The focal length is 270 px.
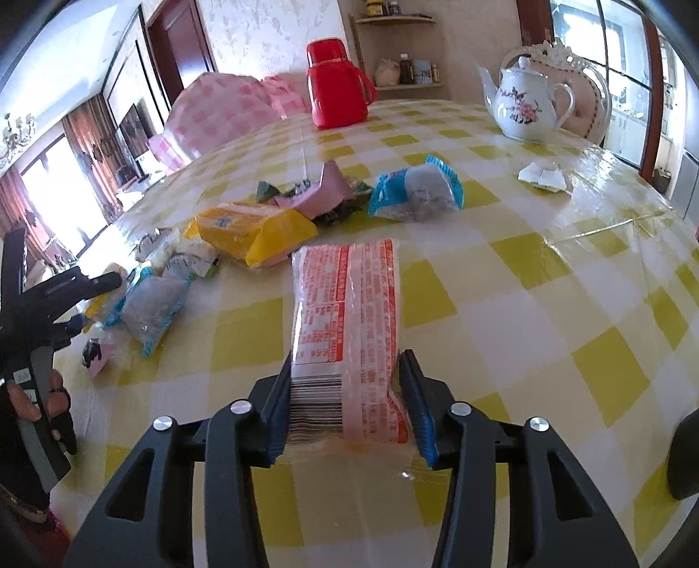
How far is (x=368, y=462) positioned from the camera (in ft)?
0.362

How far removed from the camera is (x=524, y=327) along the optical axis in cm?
14.1

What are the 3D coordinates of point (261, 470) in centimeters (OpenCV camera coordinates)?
(-4.7, 9.5, 11.3)

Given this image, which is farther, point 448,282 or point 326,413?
point 448,282

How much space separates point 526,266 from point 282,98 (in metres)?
1.392

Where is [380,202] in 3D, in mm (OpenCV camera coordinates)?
(26, -76, 224)

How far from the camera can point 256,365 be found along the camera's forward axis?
0.523 feet

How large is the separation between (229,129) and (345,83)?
766mm

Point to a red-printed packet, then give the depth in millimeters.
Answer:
(349, 332), 110 millimeters

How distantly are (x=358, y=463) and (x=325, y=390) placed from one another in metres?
0.048

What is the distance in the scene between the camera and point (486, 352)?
13.7cm

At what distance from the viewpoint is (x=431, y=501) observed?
0.297ft

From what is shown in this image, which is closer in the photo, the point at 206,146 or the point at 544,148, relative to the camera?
the point at 544,148

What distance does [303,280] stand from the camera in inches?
5.03

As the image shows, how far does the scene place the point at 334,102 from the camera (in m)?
0.503

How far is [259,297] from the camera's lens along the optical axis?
0.660 feet

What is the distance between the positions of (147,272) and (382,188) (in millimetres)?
238

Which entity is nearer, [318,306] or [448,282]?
[318,306]
